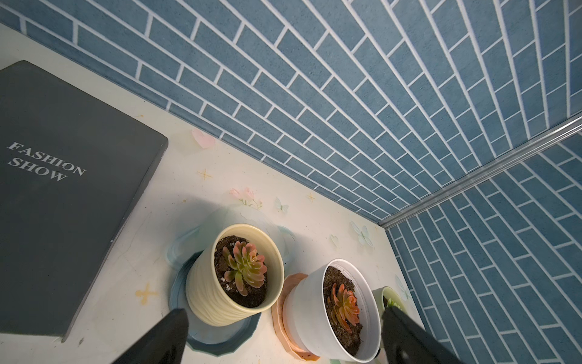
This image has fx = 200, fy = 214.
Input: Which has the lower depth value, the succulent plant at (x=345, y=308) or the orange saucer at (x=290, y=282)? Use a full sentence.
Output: Looking at the succulent plant at (x=345, y=308) and the orange saucer at (x=290, y=282), the camera sits closer to the succulent plant.
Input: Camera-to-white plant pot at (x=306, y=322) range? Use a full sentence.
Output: From where the picture was taken, the white plant pot at (x=306, y=322) is about 28.9cm away.
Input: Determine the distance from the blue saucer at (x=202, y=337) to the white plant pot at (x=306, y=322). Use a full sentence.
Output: A straight line from the blue saucer at (x=202, y=337) to the white plant pot at (x=306, y=322) would be 14.0cm long.
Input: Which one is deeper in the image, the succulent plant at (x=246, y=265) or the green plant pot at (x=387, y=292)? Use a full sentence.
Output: In terms of distance to the camera, between the green plant pot at (x=387, y=292) and the succulent plant at (x=246, y=265) the larger belongs to the green plant pot.
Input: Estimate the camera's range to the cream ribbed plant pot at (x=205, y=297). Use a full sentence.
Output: From the look of it, the cream ribbed plant pot at (x=205, y=297) is 23.3cm from the camera.
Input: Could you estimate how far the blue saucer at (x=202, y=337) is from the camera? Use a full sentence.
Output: The estimated depth of the blue saucer at (x=202, y=337) from the camera is 26.6cm.
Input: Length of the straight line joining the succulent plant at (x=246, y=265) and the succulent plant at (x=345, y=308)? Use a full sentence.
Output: As the crow flies, the succulent plant at (x=246, y=265) to the succulent plant at (x=345, y=308) is 16.4cm.
